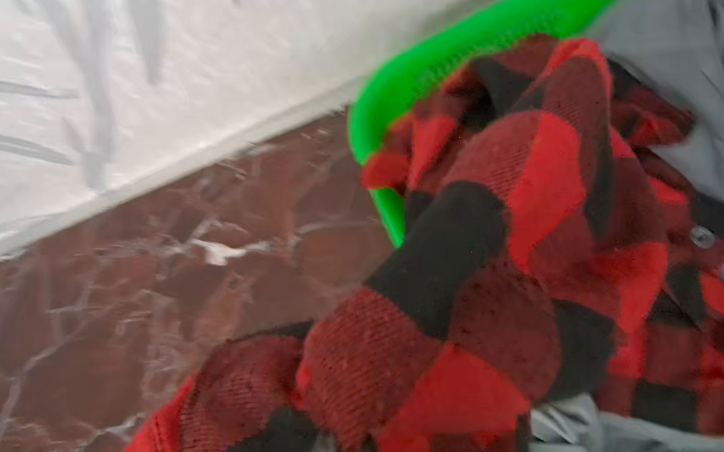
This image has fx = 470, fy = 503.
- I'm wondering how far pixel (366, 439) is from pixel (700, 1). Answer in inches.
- 13.4 in
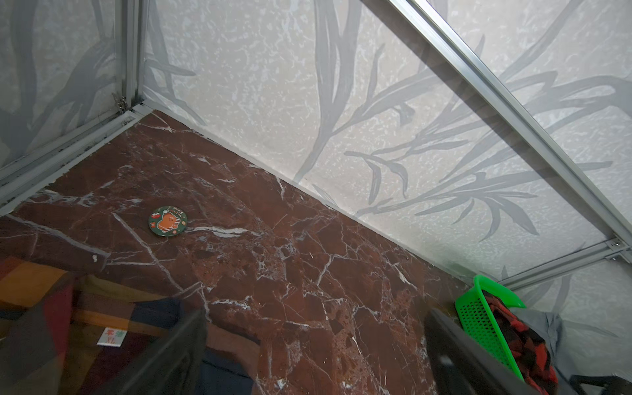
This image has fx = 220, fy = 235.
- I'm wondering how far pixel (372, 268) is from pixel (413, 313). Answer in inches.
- 5.3 in
